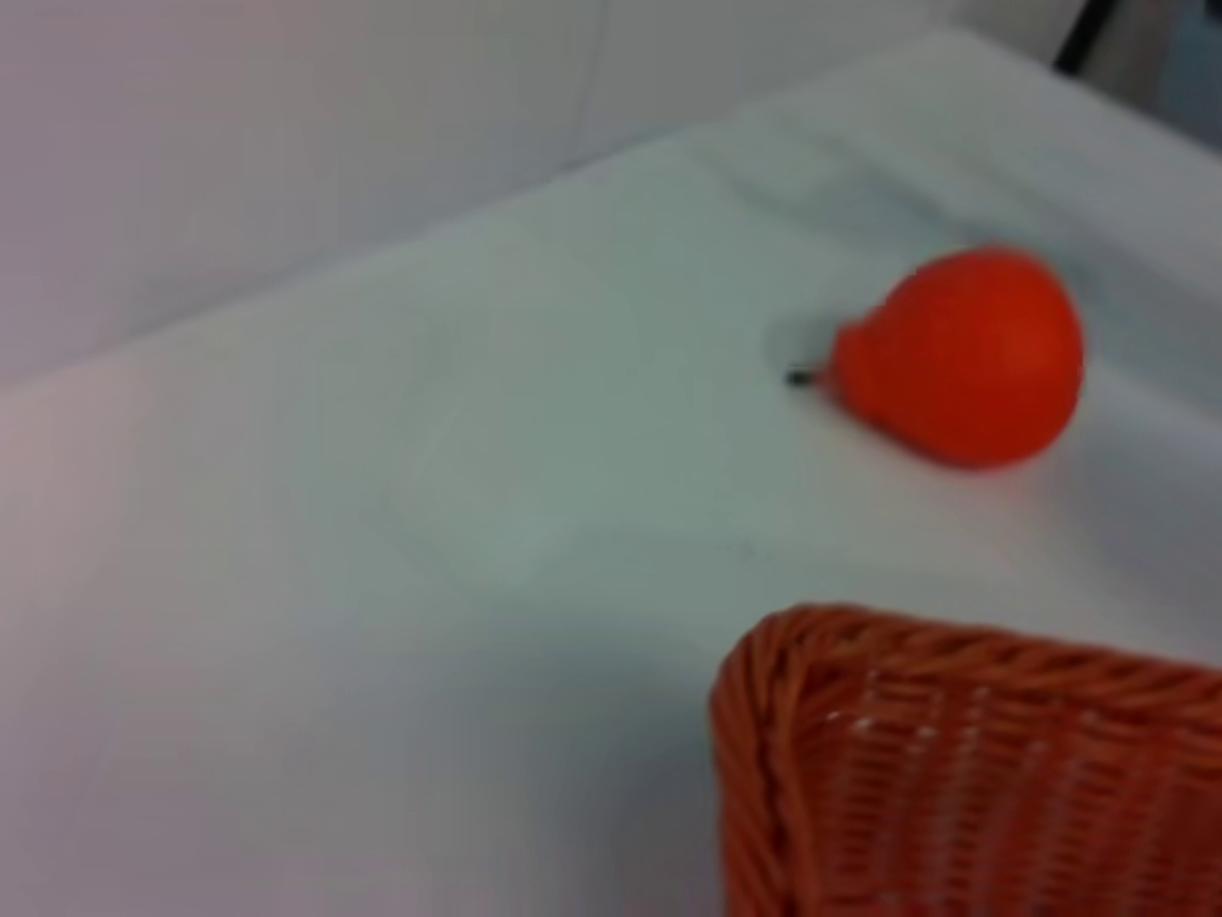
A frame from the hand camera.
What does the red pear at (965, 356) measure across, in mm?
85 mm

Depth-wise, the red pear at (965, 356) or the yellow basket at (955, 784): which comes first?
the yellow basket

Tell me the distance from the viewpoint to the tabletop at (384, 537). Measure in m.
0.370 m

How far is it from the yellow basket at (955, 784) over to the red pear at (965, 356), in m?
0.179 m

